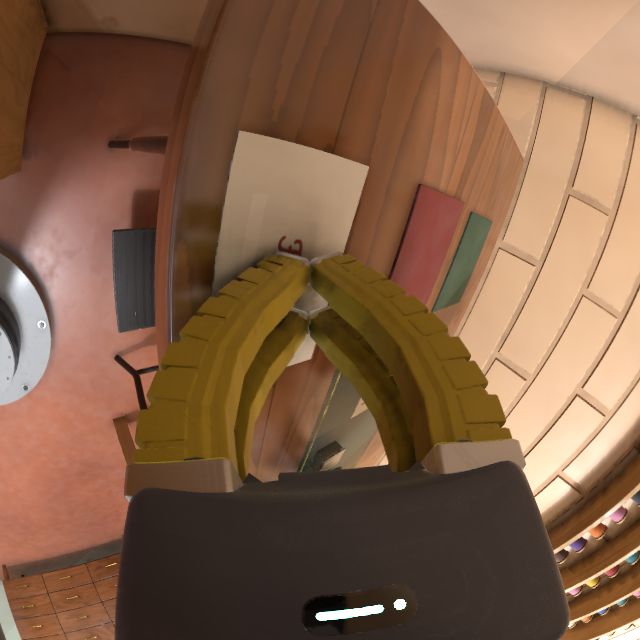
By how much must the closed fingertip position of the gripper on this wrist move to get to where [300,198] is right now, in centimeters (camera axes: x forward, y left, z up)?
(-2.2, 0.3, 4.2)

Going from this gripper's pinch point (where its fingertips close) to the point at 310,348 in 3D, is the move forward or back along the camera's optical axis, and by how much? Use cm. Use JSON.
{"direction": "forward", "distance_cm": 4.6}

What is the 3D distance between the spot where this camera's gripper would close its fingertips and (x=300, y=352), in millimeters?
54

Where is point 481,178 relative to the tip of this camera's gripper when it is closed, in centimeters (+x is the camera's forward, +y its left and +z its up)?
(9.5, -16.8, 12.9)

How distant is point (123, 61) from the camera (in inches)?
15.93

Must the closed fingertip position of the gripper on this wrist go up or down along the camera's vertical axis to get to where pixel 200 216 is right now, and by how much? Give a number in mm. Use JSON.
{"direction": "up", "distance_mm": 26}

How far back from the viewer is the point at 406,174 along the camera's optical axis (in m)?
0.164

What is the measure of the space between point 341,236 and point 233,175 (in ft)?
0.239

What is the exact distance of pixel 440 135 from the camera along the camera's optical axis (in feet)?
0.541

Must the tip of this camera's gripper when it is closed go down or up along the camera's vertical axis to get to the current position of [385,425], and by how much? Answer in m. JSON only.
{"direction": "down", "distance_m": 0.052}

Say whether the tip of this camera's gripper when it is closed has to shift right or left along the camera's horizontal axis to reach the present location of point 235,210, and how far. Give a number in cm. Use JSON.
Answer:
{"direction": "left", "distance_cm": 2.7}

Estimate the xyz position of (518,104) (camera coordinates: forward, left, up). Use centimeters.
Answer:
(32.4, -33.8, 36.7)

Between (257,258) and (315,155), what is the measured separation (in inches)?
2.09

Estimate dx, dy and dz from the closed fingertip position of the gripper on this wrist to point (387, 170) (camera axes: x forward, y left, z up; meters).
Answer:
(0.005, -0.045, 0.073)

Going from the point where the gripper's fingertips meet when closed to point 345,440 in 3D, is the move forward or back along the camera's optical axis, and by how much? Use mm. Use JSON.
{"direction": "forward", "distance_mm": 213}

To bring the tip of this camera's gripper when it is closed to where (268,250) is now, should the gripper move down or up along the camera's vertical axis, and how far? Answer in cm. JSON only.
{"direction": "up", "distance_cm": 1.9}

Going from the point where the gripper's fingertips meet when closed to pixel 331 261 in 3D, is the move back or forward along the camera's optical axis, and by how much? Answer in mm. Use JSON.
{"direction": "back", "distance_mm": 19}

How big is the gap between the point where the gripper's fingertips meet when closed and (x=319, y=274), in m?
0.024

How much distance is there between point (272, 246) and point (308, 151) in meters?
0.046

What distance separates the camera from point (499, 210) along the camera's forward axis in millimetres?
325
